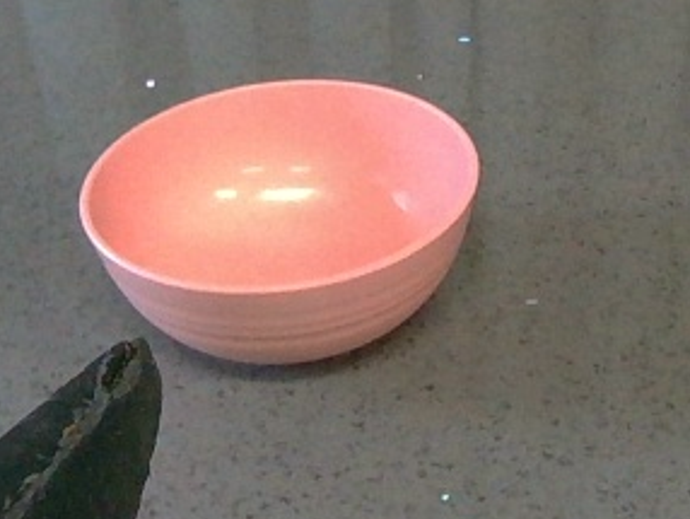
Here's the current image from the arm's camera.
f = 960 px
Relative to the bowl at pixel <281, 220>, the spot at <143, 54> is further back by 15 centimetres.
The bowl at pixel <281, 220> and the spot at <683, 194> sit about 17 centimetres from each other.
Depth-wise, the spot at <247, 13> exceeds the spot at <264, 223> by 19 centimetres.
